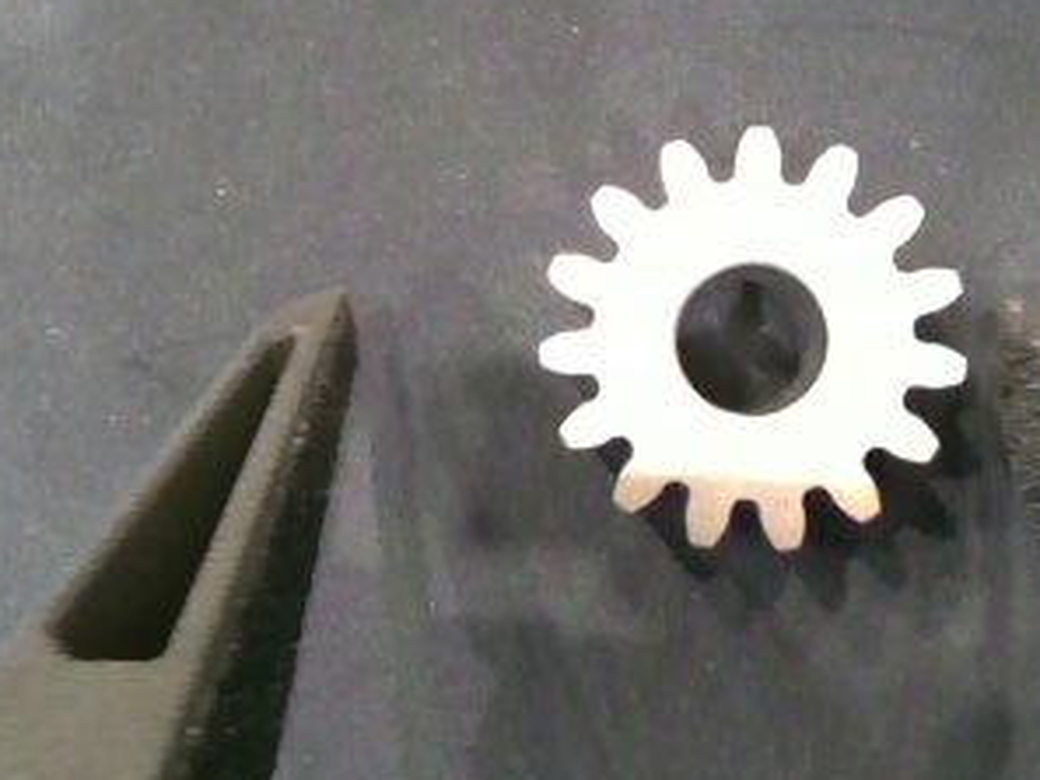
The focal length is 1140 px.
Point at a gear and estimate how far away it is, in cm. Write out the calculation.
Pixel: (761, 225)
Edge pixels: (592, 324), (958, 354)
Apparent size = √((958 − 592)² + (354 − 324)²) = 367 px
Real size ≈ 3.7 cm
Depth = focal length × real size ÷ apparent size = 1140 × 3.7 ÷ 367 = 11.5 cm
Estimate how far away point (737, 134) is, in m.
0.14
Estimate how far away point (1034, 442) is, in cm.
11.3
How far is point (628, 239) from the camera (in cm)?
11.6
